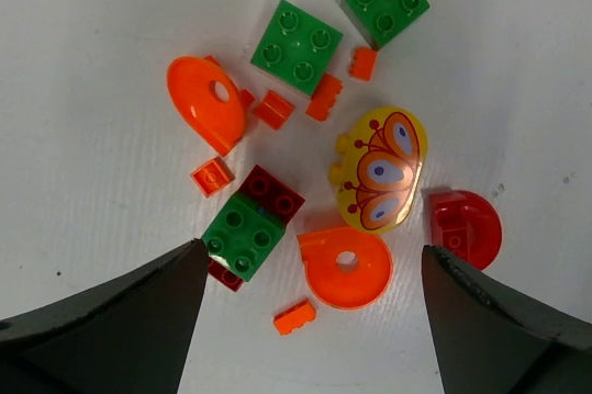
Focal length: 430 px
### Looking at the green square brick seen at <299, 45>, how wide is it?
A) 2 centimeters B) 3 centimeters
B

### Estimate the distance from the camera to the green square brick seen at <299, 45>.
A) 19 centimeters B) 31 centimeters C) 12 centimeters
A

